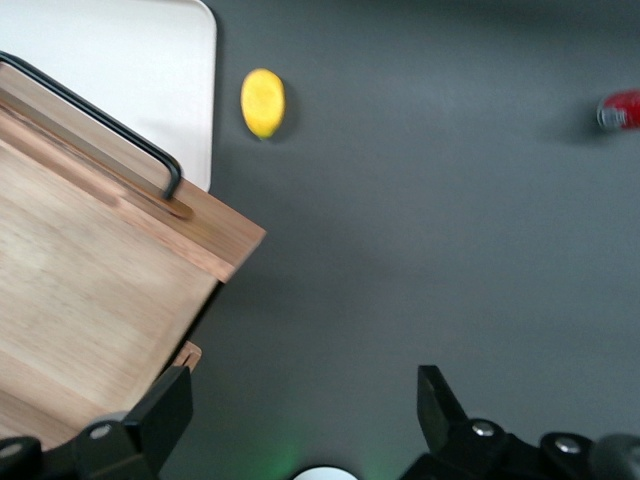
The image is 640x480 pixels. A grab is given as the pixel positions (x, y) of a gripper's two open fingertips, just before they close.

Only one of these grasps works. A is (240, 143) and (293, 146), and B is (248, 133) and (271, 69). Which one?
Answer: B

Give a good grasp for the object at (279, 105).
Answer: [[238, 105], [292, 105]]

